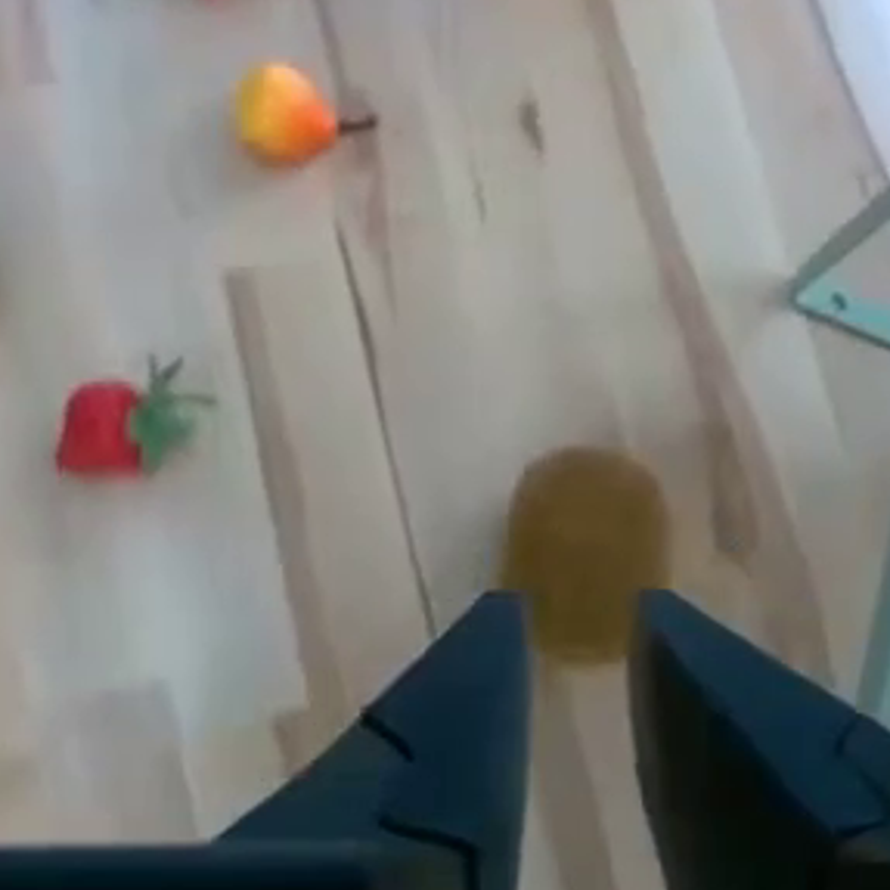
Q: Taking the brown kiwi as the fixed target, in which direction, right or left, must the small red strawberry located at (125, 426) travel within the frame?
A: right
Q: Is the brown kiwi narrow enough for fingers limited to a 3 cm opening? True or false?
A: false
